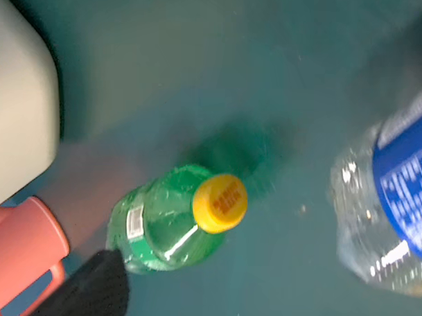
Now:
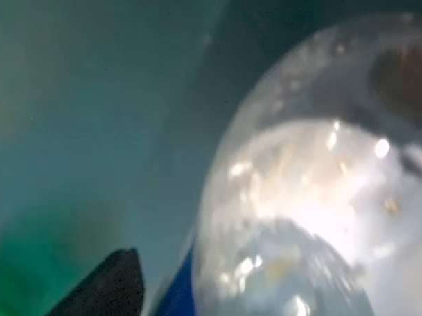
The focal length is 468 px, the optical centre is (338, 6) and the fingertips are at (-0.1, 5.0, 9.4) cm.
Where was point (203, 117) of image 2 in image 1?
[382, 71]
